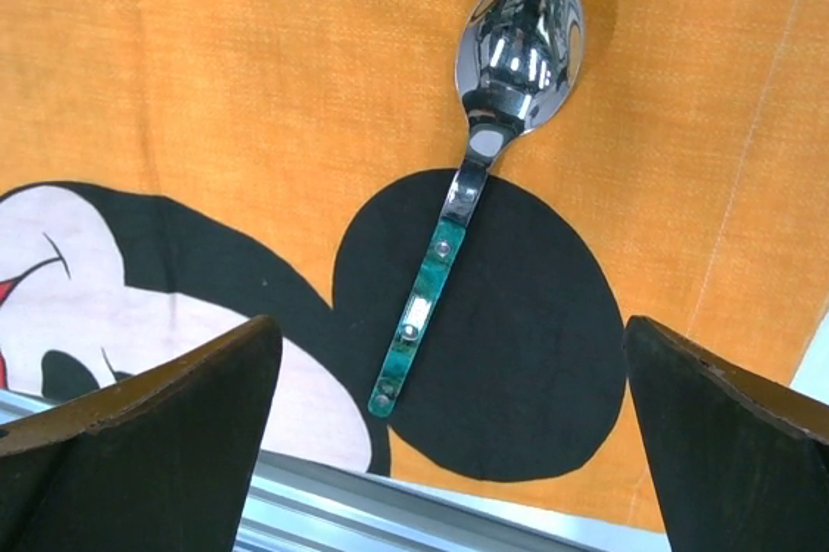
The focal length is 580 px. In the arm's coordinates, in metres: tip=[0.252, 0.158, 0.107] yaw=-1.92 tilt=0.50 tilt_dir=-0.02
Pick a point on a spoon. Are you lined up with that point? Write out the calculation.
Spoon: at (521, 37)
Going straight down, the gripper lands at: (493, 209)
Gap right in the image: about 0.011 m
Gap up in the image: about 0.066 m
Image right, in the arm's axes = (cos(yaw), sin(yaw)) = (cos(-1.92), sin(-1.92)) = (-0.342, -0.940)
Image up, in the arm's axes = (-sin(yaw), cos(yaw)) = (0.940, -0.342)
Move = gap right * image right + gap up * image up = 0.011 * (-0.342, -0.940) + 0.066 * (0.940, -0.342) = (0.058, -0.033) m
Goal = tip + move = (0.252, 0.158) + (0.058, -0.033) = (0.310, 0.125) m
Distance to move = sqrt(0.058^2 + (-0.033)^2) = 0.067 m
Lined up (within 0.02 m)? 0.067 >= 0.02, so no
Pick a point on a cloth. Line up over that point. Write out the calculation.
Cloth: at (224, 59)
Going straight down, the gripper lands at: (493, 209)
Gap right in the image: about -0.107 m
Gap up in the image: about 0.055 m
Image right, in the arm's axes = (cos(yaw), sin(yaw)) = (cos(-1.92), sin(-1.92)) = (-0.342, -0.940)
Image up, in the arm's axes = (-sin(yaw), cos(yaw)) = (0.940, -0.342)
Move = gap right * image right + gap up * image up = -0.107 * (-0.342, -0.940) + 0.055 * (0.940, -0.342) = (0.088, 0.082) m
Goal = tip + move = (0.252, 0.158) + (0.088, 0.082) = (0.340, 0.240) m
Distance to move = sqrt(0.088^2 + 0.082^2) = 0.120 m
Lined up to begin with (within 0.02 m)? 0.120 >= 0.02, so no
